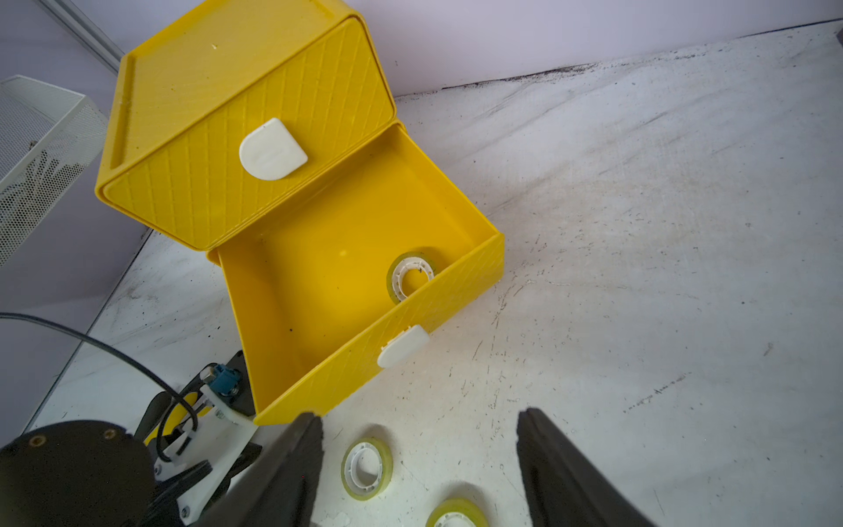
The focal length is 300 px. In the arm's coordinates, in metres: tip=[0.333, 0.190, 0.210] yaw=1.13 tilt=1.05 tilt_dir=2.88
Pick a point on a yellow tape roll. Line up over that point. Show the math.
Yellow tape roll: at (361, 489)
Where the gripper would land: (485, 445)
Gap right in the image ~ -0.107 m
Gap up in the image ~ -0.031 m
Image right, in the arm's axes = (cos(yaw), sin(yaw)) = (cos(1.13), sin(1.13)) = (0.427, 0.904)
Image up, in the arm's axes = (-sin(yaw), cos(yaw)) = (-0.904, 0.427)
Move = gap right * image right + gap up * image up = -0.107 * (0.427, 0.904) + (-0.031) * (-0.904, 0.427) = (-0.018, -0.110) m
Goal = tip + move = (0.333, 0.190) + (-0.018, -0.110) = (0.315, 0.080) m
Distance to move = sqrt((-0.018)**2 + (-0.110)**2) = 0.111 m
Lined up before the move (within 0.02 m)? 0.111 >= 0.02, so no
